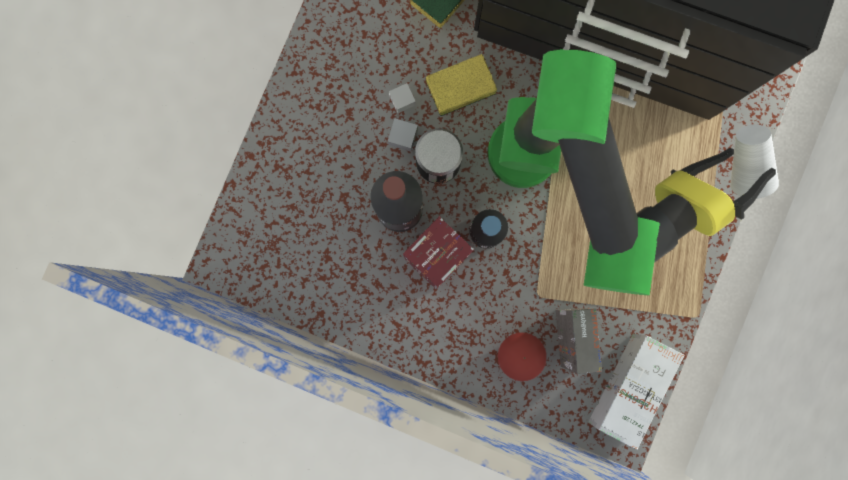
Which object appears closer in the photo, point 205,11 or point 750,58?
point 750,58

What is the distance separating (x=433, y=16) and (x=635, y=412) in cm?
70.7

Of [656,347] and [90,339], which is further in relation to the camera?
[90,339]

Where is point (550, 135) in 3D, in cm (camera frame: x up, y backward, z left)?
(12.5, -120.5, -15.2)

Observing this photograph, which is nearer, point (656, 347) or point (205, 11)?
point (656, 347)

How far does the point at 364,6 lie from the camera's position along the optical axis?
167.5 cm

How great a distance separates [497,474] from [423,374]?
918mm

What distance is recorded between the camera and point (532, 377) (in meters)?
1.582

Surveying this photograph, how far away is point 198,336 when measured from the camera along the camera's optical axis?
3.557 ft

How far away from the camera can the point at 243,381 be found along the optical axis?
8.127 ft

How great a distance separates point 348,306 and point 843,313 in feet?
3.171

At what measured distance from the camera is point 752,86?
141.0 centimetres

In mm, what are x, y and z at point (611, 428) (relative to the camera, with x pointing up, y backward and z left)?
(-286, -1526, -285)

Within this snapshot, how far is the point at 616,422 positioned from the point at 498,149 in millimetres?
467

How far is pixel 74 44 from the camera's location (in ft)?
8.312

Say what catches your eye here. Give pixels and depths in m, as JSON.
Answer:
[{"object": "cup", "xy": [753, 160], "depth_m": 1.383}, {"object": "box", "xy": [636, 389], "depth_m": 1.530}]

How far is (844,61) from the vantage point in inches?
99.47

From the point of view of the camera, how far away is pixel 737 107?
5.454ft
